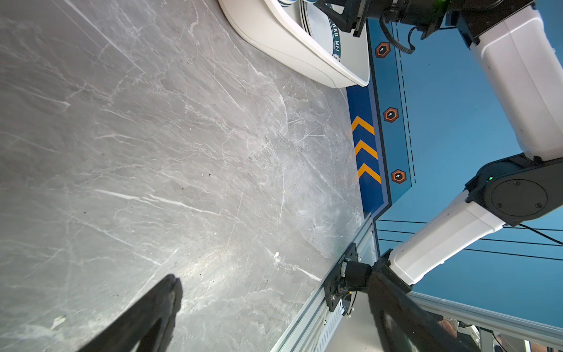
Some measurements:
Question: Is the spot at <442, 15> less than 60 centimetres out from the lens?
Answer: Yes.

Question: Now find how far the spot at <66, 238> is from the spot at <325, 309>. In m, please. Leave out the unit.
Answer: 0.461

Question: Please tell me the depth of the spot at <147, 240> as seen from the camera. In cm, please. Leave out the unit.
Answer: 19.0

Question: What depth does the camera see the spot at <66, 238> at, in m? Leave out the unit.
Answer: 0.151

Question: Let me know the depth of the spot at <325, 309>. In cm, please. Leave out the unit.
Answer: 43.8

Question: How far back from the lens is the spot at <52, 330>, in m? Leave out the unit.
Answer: 0.142

